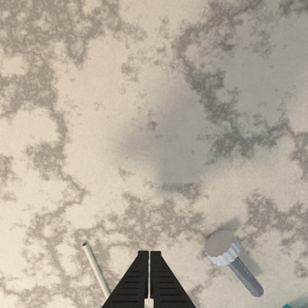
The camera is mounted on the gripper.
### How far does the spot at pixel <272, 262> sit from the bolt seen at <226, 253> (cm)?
Approximately 7.1 cm

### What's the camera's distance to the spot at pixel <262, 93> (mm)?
Approximately 180 mm

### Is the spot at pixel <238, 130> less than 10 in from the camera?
Yes

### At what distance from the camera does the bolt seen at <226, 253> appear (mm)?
Approximately 183 mm

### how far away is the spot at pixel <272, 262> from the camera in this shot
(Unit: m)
Approximately 0.220 m

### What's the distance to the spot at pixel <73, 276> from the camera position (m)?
Approximately 0.222 m

